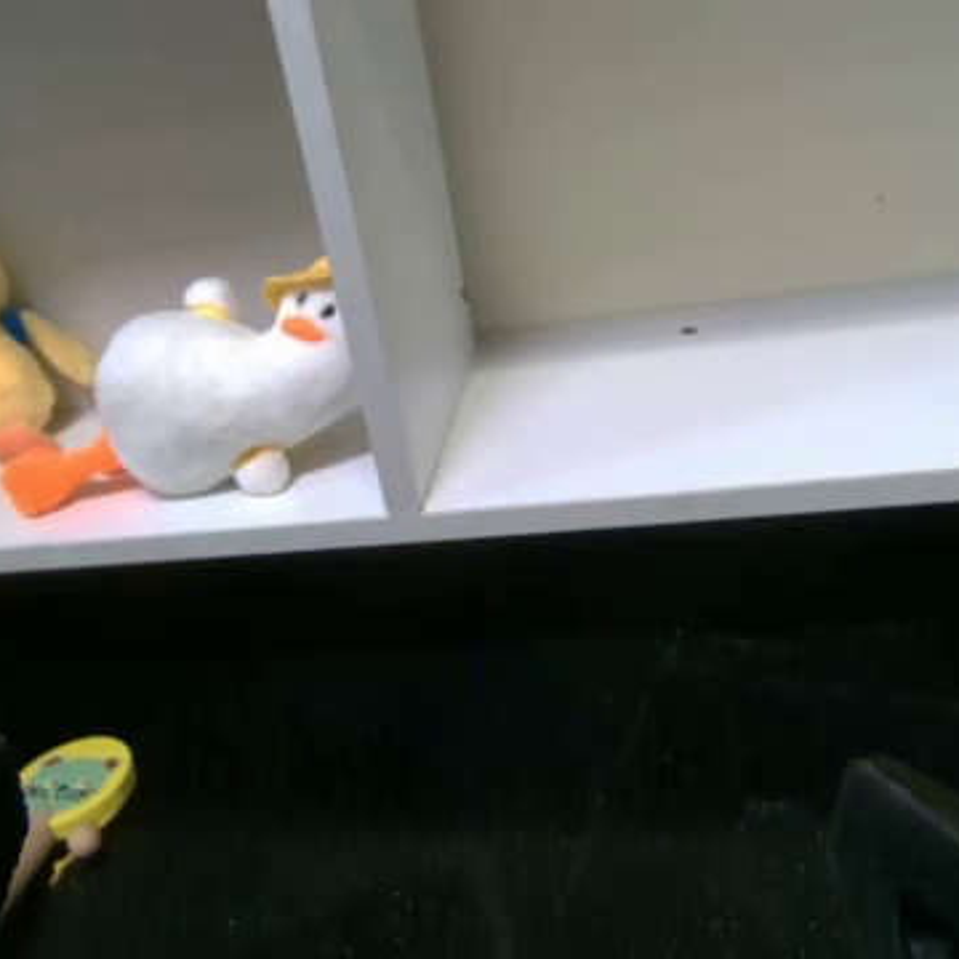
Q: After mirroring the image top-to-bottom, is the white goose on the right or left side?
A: Left
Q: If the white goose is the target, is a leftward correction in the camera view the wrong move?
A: No
